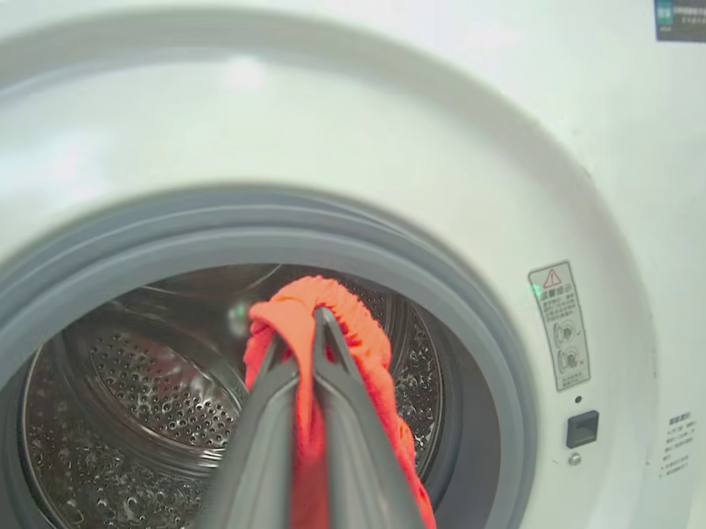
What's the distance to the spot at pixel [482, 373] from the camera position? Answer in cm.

17.9 cm

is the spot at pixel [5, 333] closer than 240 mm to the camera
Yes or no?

Yes

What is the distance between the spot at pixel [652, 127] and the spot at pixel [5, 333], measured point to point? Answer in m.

0.262 m

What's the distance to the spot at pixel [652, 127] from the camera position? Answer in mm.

158 mm

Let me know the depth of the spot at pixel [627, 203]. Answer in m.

0.163 m

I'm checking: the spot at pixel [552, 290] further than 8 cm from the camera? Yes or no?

Yes

